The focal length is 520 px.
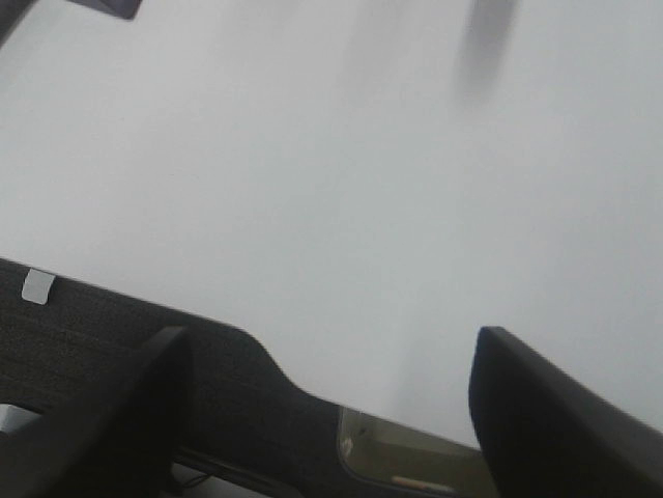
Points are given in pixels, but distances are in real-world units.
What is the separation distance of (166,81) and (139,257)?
0.134 meters

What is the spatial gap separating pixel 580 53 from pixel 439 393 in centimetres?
25.8

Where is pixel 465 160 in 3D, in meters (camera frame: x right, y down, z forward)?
(0.091, -0.048, 0.354)

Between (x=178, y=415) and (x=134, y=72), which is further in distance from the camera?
(x=134, y=72)

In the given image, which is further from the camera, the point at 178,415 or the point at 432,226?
the point at 432,226

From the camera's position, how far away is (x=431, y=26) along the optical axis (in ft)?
1.272

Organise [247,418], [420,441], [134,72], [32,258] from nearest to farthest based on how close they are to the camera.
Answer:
[420,441], [32,258], [134,72], [247,418]

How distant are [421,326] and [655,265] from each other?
0.492ft

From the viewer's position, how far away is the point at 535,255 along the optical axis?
1.085 feet

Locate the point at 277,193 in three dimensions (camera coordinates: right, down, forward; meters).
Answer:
(-0.038, -0.026, 0.355)

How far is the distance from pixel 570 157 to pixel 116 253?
1.021 feet

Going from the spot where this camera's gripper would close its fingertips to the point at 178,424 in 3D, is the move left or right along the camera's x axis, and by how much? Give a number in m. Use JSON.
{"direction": "left", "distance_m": 0.032}

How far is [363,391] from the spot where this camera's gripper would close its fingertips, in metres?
0.205

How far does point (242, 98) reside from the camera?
14.93 inches

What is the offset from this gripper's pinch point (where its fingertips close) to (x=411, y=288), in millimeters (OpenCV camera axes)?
(51, 6, 209)

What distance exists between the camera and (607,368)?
30.9 cm

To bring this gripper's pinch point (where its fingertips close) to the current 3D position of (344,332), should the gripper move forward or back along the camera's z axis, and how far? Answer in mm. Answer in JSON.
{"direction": "forward", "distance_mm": 205}

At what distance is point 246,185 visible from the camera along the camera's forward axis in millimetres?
359

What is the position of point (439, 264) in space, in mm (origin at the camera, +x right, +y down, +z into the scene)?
(69, 21, 333)

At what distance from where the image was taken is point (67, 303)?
110.6 centimetres

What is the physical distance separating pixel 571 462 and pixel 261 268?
0.904 ft

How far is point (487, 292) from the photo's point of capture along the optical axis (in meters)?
0.326

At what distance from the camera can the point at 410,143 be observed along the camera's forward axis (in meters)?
0.360

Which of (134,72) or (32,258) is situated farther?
(134,72)

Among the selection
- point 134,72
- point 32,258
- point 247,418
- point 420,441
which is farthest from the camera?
point 247,418

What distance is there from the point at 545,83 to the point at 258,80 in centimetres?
20.5

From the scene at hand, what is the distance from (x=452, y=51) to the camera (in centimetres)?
38.0
